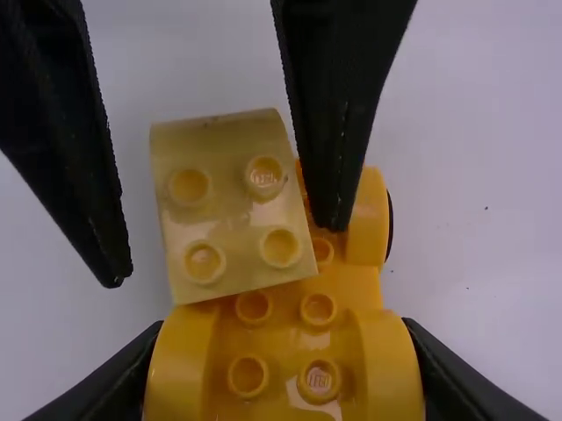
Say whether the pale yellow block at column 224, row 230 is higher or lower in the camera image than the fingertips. Higher.
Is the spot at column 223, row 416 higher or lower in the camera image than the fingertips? Lower.
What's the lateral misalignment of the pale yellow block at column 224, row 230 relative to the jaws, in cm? 1.3 centimeters left.
